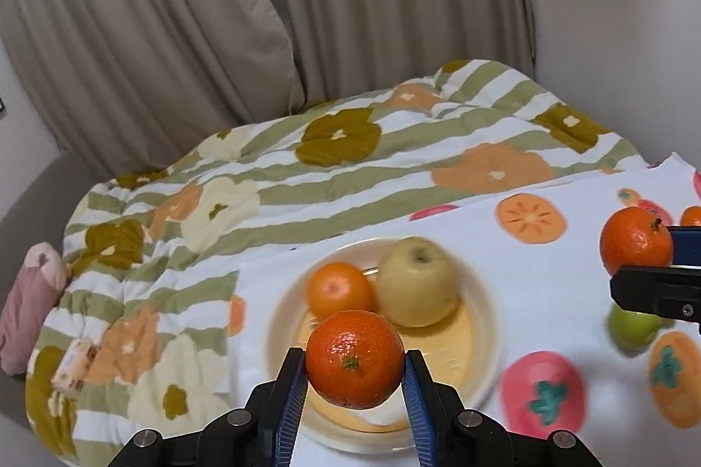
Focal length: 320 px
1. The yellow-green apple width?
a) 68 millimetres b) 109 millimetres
a
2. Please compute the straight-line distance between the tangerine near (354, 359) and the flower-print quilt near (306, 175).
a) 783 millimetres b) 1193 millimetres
a
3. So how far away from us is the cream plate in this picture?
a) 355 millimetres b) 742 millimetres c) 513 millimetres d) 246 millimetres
d
